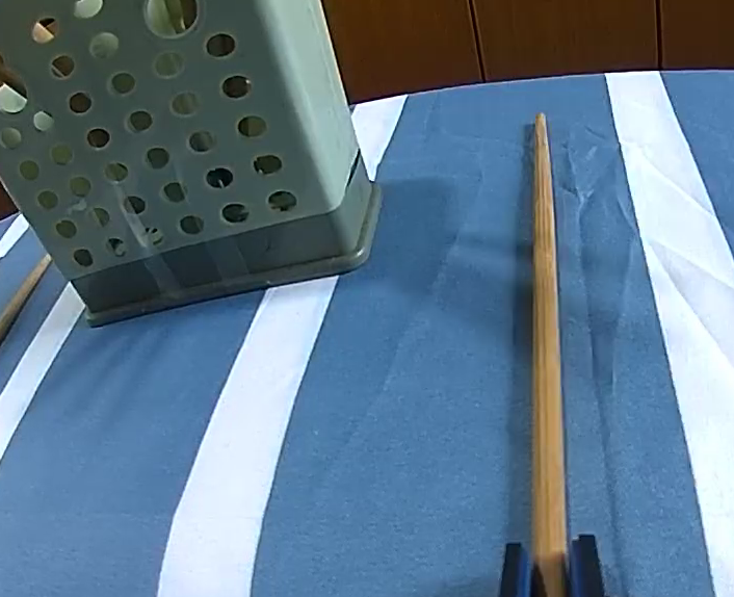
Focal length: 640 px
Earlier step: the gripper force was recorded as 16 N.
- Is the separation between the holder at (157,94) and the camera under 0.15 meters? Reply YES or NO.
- NO
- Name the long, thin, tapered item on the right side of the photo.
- a chopstick
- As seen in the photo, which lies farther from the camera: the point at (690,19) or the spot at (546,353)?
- The point at (690,19)
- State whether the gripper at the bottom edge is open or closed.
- The gripper is nearly closed, with its fingers on either side of the stick.
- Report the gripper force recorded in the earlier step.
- 16 N
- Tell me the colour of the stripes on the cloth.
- white
